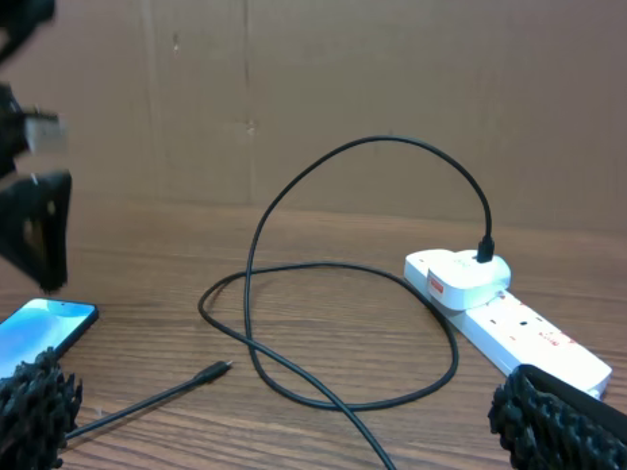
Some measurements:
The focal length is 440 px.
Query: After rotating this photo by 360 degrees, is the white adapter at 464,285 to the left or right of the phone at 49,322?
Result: right
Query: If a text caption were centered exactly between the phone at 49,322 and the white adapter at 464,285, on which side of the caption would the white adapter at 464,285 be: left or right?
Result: right
